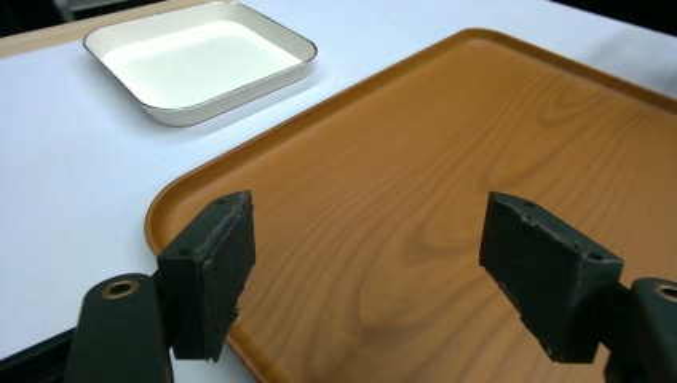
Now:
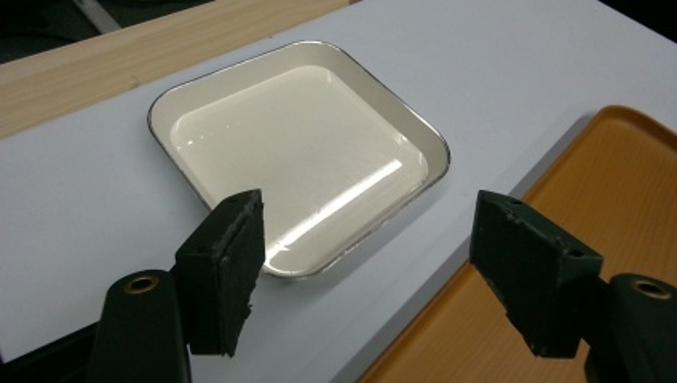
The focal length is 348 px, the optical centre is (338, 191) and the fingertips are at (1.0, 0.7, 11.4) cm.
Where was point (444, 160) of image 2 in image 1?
[312, 52]
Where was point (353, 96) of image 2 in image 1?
[252, 35]
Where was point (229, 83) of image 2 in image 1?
[153, 29]
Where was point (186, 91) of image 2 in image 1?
[116, 30]
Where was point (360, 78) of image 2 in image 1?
[256, 21]
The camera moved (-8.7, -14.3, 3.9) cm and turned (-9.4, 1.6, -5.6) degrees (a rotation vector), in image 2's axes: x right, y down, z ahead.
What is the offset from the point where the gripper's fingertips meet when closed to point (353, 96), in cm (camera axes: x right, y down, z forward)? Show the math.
Match in image 1: (252, 35)
Lens distortion: small
Without the rotation = (252, 35) rotated by (9.4, -1.6, 5.6) degrees = (253, -51)
Parallax in y = -51 - 96 = -147 px
Pixels from centre = -51 - 191 = -242 px
Depth = (focal length * move down - pixels from centre * move ahead) / parallax = (348 * (-14.3) - (-242) * 3.9) / (-147) = (-4976.4 - (-943.8)) / (-147) = -4032.6 / (-147) = 27.4 cm
Right of the camera = (x - centre x) * depth / focal length = (353 - 338) * 27.4 / 348 = 1.2 cm
Down from the camera = (y - centre y) * depth / focal length = (96 - 191) * 27.4 / 348 = -7.5 cm
From the fingertips = (right, down, depth) - fingertips = (1.2, -7.5, 27.4) - (1.0, 0.7, 11.4) = (0.2, -8.2, 16.0) cm
Between the fingers? no
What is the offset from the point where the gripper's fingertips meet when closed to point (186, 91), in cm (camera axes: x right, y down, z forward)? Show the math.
Match in image 1: (116, 30)
Lens distortion: small
Without the rotation = (116, 30) rotated by (9.4, -1.6, 5.6) degrees = (100, -75)
Parallax in y = -75 - 91 = -166 px
Pixels from centre = -75 - 191 = -266 px
Depth = (focal length * move down - pixels from centre * move ahead) / parallax = (348 * (-14.3) - (-266) * 3.9) / (-166) = (-4976.4 - (-1037.4)) / (-166) = -3939 / (-166) = 23.7 cm
Right of the camera ≈ -10.5 cm
Down from the camera ≈ -6.9 cm
From the fingertips = (right, down, depth) - fingertips = (-10.5, -6.9, 23.7) - (1.0, 0.7, 11.4) = (-11.5, -7.6, 12.3) cm
Between the fingers? no
